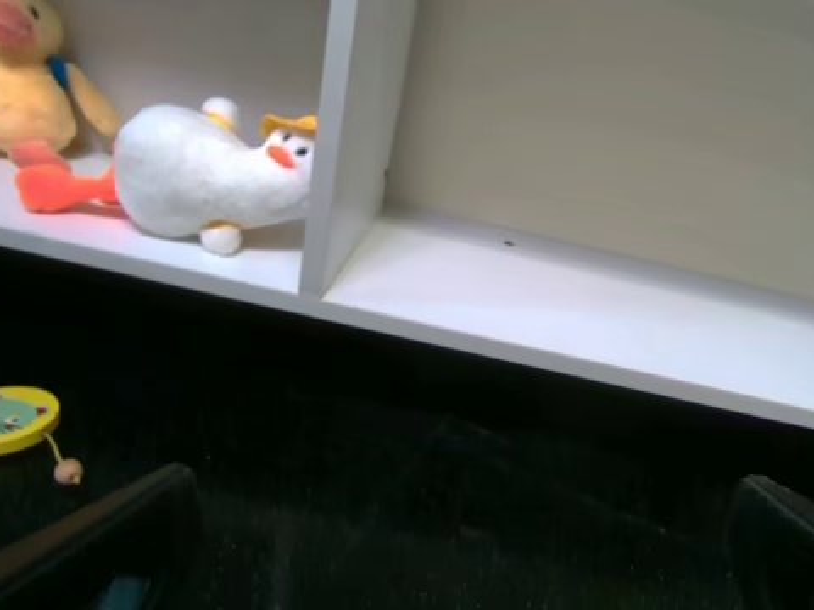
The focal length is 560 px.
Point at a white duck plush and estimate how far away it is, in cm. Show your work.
Position in the image: (199, 185)
Opposite edges: (153, 232), (179, 107)
Apparent span = sqrt((179 - 153)^2 + (232 - 107)^2) = 128 px
Real span: about 7.3 cm
Distance from the camera = focal length * real span / apparent span = 560 * 7.3 / 128 = 31.9 cm
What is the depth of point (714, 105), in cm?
42.9
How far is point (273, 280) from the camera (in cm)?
31.7
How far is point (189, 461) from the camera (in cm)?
30.3
